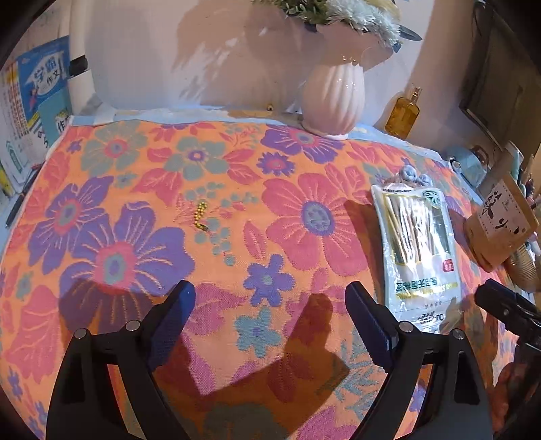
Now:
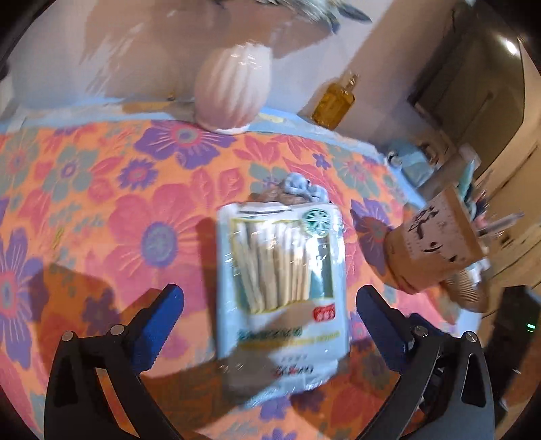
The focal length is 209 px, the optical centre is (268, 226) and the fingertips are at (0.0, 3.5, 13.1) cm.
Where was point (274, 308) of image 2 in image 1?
[417, 260]
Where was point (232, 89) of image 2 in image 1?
[343, 99]
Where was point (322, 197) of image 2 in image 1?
[429, 182]
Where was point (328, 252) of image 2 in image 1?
[442, 221]
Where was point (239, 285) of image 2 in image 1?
[392, 244]
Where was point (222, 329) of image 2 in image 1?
[387, 279]
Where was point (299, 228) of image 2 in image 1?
[423, 201]
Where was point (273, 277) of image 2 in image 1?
[414, 236]
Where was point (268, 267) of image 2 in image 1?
[410, 228]
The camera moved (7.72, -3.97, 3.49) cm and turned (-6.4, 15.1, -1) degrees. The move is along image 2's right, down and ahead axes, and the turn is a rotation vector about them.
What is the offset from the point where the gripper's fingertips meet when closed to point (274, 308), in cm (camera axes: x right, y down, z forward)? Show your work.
In image 1: (417, 260)
Lens distortion: large, but it has little effect on this depth
Corrected for the turn = (417, 260) rotated by (6.4, -15.1, 1) degrees = (344, 235)
Shift in y = 235 − 308 = -73 px
Pixels from centre = 235 − 226 = 9 px
Depth = (focal length × move down − pixels from centre × move ahead) / shift = (209 × (-3.97) − 9 × 3.49) / (-73) = (-829.73 − 31.41) / (-73) = -861.14 / (-73) = 11.8 cm
Right of the camera ≈ 0.3 cm
Down from the camera ≈ 4.9 cm
From the fingertips = (right, down, depth) − fingertips = (0.3, 4.9, 11.8) − (0.0, 3.5, 13.1) = (0.3, 1.4, -1.3) cm
Is that point where the fingertips would close? maybe
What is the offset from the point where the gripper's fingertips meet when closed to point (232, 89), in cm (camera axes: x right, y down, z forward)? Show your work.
In image 1: (343, 99)
Lens distortion: too large to triangulate
Depth ≈ 18.2 cm
Right of the camera ≈ -3.7 cm
Down from the camera ≈ -14.3 cm
From the fingertips = (right, down, depth) − fingertips = (-3.7, -14.3, 18.2) − (0.0, 3.5, 13.1) = (-3.7, -17.8, 5.1) cm
Is that point where the fingertips would close? no
